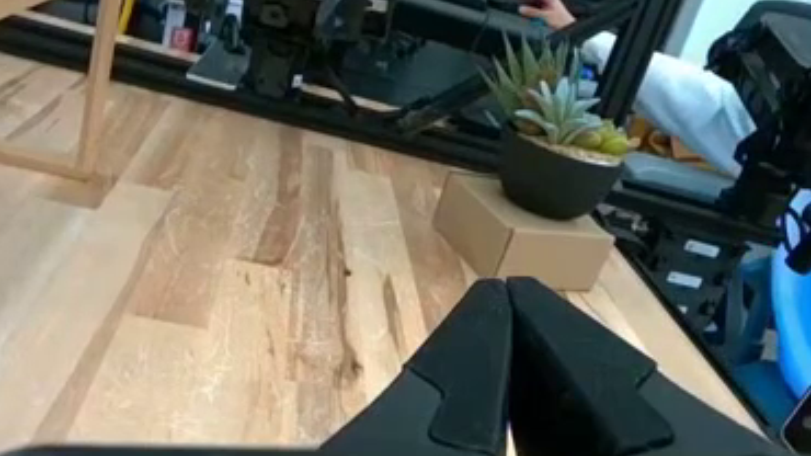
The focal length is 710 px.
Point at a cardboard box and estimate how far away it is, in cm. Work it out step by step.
Location: (511, 244)
Edges: (440, 206), (599, 274)
Apparent span = √((599 - 440)² + (274 - 206)²) = 173 px
Physical span ≈ 13.9 cm
Depth = focal length · physical span / apparent span = 710 · 13.9 / 173 = 57.0 cm
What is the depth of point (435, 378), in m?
0.07
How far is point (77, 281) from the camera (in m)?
0.40
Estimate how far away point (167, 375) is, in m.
0.35
